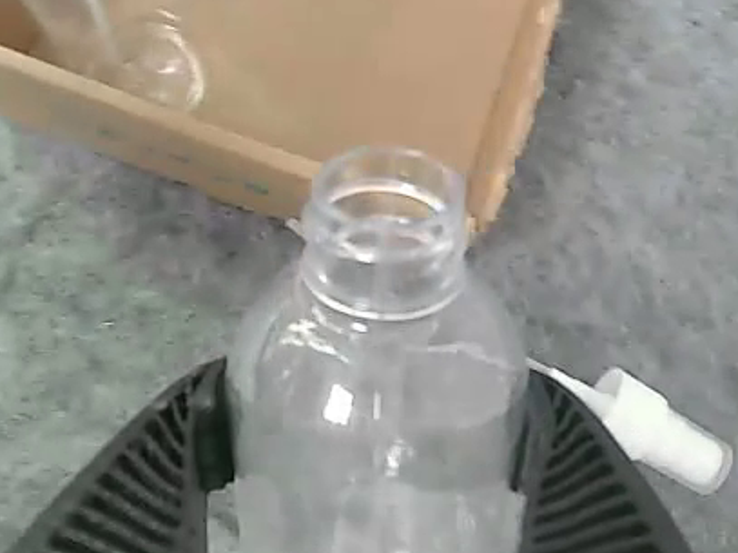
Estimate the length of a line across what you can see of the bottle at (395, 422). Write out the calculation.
Actual span ≈ 4.2 cm
Edges: (236, 422), (519, 422)
Span in pixels = 519 - 236 = 283 px
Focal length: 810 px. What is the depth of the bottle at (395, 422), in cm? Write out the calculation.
Depth = focal length × actual span / span in pixels = 810 × 4.2 / 283 = 12.0 cm
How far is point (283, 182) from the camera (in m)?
0.222
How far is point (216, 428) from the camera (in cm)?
12.4
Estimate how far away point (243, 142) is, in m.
0.214
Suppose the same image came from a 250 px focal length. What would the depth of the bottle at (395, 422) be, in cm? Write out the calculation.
Depth = focal length × actual span / span in pixels = 250 × 4.2 / 283 = 3.7 cm
